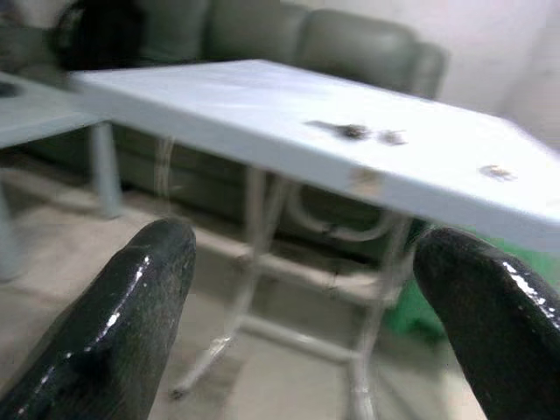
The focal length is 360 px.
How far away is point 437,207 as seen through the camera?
39.6 centimetres

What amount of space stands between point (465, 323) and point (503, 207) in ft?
1.184

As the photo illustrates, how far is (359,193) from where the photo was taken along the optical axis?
16.11 inches

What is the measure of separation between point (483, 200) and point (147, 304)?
400 millimetres

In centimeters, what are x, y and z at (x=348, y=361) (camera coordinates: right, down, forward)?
(19.3, 45.0, 103.7)

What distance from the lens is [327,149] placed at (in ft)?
1.331

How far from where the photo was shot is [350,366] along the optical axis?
102.7 centimetres

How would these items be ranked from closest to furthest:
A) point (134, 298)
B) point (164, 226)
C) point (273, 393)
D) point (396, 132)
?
point (134, 298), point (164, 226), point (396, 132), point (273, 393)

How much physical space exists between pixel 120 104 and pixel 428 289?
45.3 cm

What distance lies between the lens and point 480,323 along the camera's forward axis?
74mm

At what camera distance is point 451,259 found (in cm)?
8.6

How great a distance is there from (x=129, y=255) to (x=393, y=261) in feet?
2.859

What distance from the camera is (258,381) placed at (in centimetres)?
92.5

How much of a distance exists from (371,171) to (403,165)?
0.146ft

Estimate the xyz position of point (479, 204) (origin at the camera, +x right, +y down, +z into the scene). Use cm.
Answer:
(21.5, -0.6, 38.5)

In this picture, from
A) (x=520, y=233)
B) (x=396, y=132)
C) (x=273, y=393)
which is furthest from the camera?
(x=273, y=393)

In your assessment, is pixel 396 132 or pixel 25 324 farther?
pixel 25 324

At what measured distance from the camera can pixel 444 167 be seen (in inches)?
17.28

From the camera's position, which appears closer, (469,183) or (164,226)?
(164,226)

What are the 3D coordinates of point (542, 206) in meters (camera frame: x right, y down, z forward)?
(0.280, -0.003, 0.377)

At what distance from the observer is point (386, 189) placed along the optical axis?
0.399 meters

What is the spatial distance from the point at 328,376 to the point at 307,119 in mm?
769

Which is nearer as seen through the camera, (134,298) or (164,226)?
(134,298)
